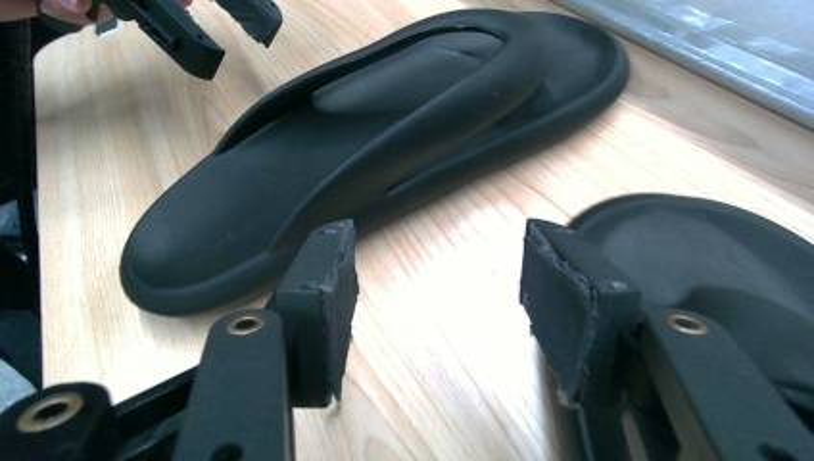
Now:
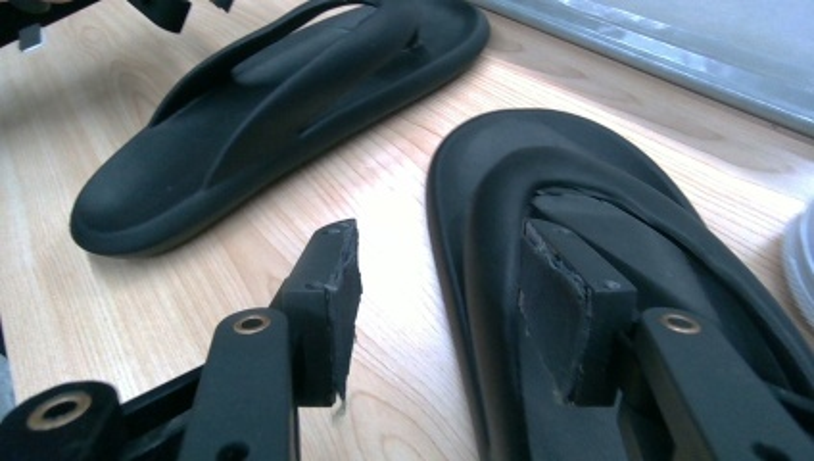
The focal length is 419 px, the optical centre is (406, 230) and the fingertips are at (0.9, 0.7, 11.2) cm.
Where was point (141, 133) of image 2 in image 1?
[205, 160]
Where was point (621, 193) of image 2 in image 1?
out of view
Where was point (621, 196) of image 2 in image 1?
out of view
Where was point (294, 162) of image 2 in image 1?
[379, 220]
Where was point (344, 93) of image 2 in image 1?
[449, 147]
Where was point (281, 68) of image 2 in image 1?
[371, 95]
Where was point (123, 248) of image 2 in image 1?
[175, 309]
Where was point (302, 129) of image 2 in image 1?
[393, 185]
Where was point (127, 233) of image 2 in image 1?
[180, 291]
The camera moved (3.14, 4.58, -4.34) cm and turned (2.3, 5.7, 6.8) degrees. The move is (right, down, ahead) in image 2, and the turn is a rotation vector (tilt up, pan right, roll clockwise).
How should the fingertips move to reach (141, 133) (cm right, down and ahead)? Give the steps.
Same point in image 1: (205, 160)
Lens distortion: small
Without the rotation = (205, 160) rotated by (-2.3, -5.7, -6.8) degrees = (146, 202)
Disparity in y = 202 − 133 = 69 px
Pixels from centre = 202 − 230 = -28 px
Depth = (focal length × move down − pixels from centre × move ahead) / disparity = (419 × 4.58 − (-28) × (-4.34)) / 69 = (1919.02 − 121.52) / 69 = 1797.5 / 69 = 26.1 cm
Right of the camera ≈ -16.7 cm
Down from the camera ≈ -6.1 cm
Offset = (right, down, depth) − fingertips = (-16.7, -6.1, 26.1) − (0.9, 0.7, 11.2) = (-17.6, -6.8, 14.9) cm
If I closed now, would that point be between the fingertips? no
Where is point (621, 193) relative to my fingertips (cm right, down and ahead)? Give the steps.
Same point in image 1: out of view, so can't triangulate
Depth by eye ≈ 16.2 cm
Right of the camera = (x − centre x) × depth / focal length = (621 − 406) × 16.2 / 419 = 8.3 cm
Down from the camera = (y − centre y) × depth / focal length = (193 − 230) × 16.2 / 419 = -1.4 cm
Offset = (right, down, depth) − fingertips = (8.3, -1.4, 16.2) − (0.9, 0.7, 11.2) = (7.4, -2.1, 5.0) cm
If I closed now, would that point be between the fingertips? no
